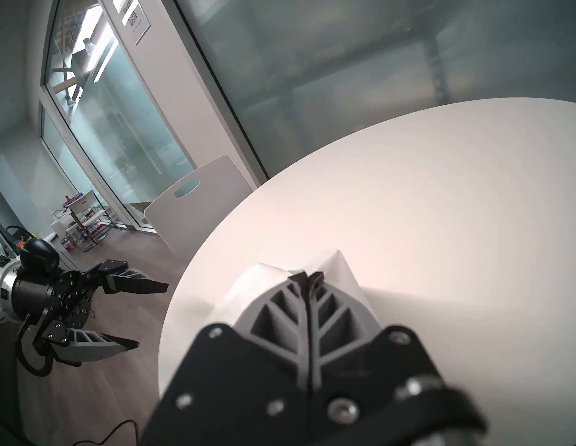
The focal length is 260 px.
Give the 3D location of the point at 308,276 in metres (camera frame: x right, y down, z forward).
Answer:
(0.010, 0.026, 0.127)

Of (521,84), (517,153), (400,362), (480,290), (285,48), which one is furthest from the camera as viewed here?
(285,48)

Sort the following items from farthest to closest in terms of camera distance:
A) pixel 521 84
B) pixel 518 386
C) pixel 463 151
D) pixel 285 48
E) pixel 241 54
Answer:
1. pixel 241 54
2. pixel 285 48
3. pixel 521 84
4. pixel 463 151
5. pixel 518 386

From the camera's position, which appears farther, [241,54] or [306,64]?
[241,54]

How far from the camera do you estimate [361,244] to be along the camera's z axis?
0.388m

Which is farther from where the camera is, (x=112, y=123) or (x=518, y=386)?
(x=112, y=123)

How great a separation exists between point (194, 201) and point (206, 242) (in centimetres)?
55.2

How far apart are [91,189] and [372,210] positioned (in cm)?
537.3

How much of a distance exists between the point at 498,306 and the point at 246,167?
1.341 meters

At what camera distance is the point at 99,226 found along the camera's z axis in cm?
500.0

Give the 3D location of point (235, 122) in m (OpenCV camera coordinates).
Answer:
(-0.281, -0.525, 1.338)

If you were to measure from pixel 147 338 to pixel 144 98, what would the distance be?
1.700m

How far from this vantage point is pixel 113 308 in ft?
7.855

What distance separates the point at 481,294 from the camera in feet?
0.791

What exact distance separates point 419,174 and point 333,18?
0.676 metres

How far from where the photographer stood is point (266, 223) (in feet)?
1.926

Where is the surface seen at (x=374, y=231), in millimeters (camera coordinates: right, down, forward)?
(134, 14, 398)

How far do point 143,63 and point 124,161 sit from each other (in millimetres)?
1742

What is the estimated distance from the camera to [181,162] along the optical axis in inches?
79.41

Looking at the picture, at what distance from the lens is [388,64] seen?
78.2 centimetres

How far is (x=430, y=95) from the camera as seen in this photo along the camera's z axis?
0.769 m

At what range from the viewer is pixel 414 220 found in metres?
0.378

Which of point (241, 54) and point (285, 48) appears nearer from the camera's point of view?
point (285, 48)
